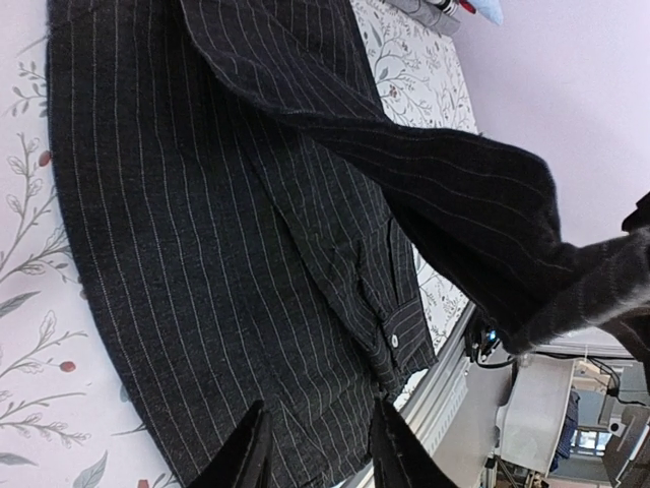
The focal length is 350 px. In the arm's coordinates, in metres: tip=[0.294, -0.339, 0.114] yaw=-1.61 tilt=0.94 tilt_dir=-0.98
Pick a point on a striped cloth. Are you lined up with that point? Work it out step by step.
Striped cloth: at (203, 255)
Going straight down, the gripper lands at: (172, 346)
Error right in the picture ≈ 0.019 m
Error up in the picture ≈ 0.049 m
Picture right, in the arm's axes = (cos(yaw), sin(yaw)) = (cos(-1.61), sin(-1.61)) = (-0.039, -0.999)
Picture up, in the arm's axes = (-sin(yaw), cos(yaw)) = (0.999, -0.039)
Move = error right · picture right + error up · picture up = 0.019 · (-0.039, -0.999) + 0.049 · (0.999, -0.039) = (0.048, -0.021) m
Goal = tip + move = (0.294, -0.339) + (0.048, -0.021) = (0.342, -0.360) m
Length of the move = √(0.048² + (-0.021)²) = 0.052 m
Lined up (within 0.02 m)? 0.052 ≥ 0.02, so no
